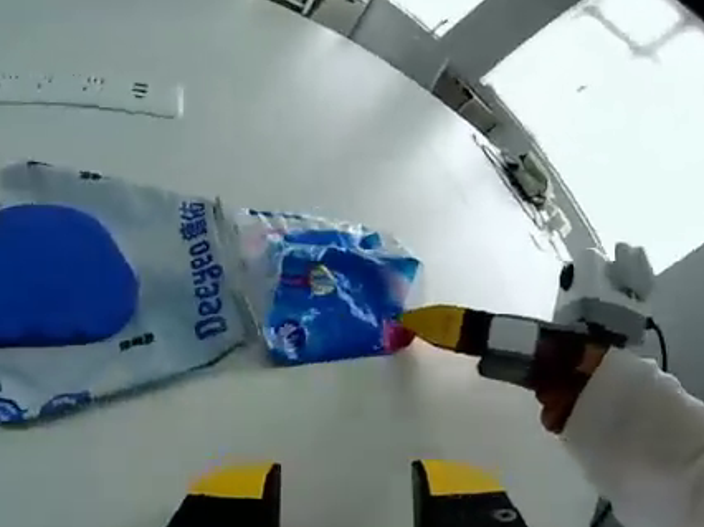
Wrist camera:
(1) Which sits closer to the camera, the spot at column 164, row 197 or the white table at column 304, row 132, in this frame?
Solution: The spot at column 164, row 197
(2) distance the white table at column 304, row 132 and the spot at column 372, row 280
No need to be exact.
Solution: 0.19 metres
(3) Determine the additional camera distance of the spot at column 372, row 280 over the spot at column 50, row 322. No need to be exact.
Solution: 0.14 metres
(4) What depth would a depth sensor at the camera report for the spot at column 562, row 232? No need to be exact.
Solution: 1.28 metres
